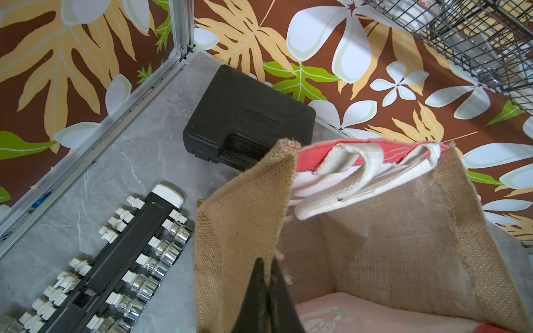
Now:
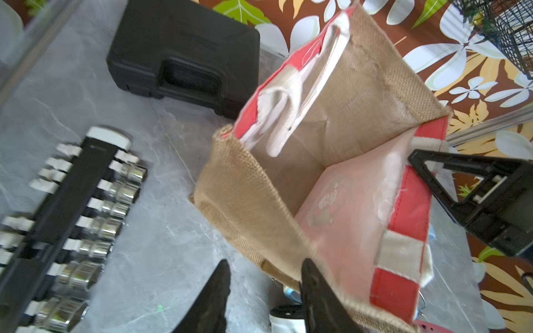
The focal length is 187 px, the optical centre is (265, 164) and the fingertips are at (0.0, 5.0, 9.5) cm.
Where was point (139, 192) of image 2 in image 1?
[180, 253]
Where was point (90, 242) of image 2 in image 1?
[129, 299]
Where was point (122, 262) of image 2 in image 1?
[148, 326]
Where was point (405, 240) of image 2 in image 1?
out of view
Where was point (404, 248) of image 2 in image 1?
out of view
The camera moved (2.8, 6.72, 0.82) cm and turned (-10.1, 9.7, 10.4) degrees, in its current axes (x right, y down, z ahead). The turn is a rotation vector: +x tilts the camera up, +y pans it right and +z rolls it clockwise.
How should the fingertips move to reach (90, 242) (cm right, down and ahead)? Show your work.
In image 1: (129, 299)
Lens distortion: small
With the camera's turn undone = (129, 299) rotated by (10.1, -9.7, -10.4) degrees = (121, 292)
Shift in y = 292 - 242 = 50 px
Pixels from centre = 292 - 164 = 128 px
Depth = (focal length * move down - pixels from centre * move ahead) / shift = (187 * 6.72 - 128 * 0.82) / 50 = (1256.64 - 104.96) / 50 = 1151.68 / 50 = 23.0 cm
Right of the camera ≈ -21.6 cm
Down from the camera ≈ 9.0 cm
From the fingertips = (right, down, depth) - fingertips = (-21.6, 9.0, 23.0) - (0.0, 5.0, 9.5) = (-21.6, 4.0, 13.5) cm
If I closed now, would that point be between the fingertips? no
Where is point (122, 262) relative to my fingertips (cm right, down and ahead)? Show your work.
In image 1: (148, 326)
Lens distortion: small
With the camera's turn undone = (148, 326) rotated by (10.1, -9.7, -10.4) degrees = (149, 308)
Shift in y = 308 - 262 = 46 px
Pixels from centre = 308 - 164 = 144 px
Depth = (focal length * move down - pixels from centre * move ahead) / shift = (187 * 6.72 - 144 * 0.82) / 46 = (1256.64 - 118.08) / 46 = 1138.56 / 46 = 24.8 cm
Right of the camera ≈ -19.1 cm
Down from the camera ≈ 12.3 cm
From the fingertips = (right, down, depth) - fingertips = (-19.1, 12.3, 24.8) - (0.0, 5.0, 9.5) = (-19.1, 7.3, 15.3) cm
If I closed now, would that point be between the fingertips? no
